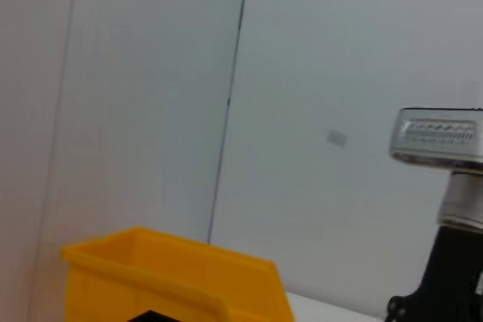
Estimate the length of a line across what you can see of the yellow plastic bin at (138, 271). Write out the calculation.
Real size ~ 21.7 cm
Edge pixels: (69, 274), (277, 274)
Apparent size = 277 - 69 = 208 px
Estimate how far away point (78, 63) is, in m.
0.572
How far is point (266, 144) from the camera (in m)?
0.866
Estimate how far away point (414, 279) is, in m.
0.763
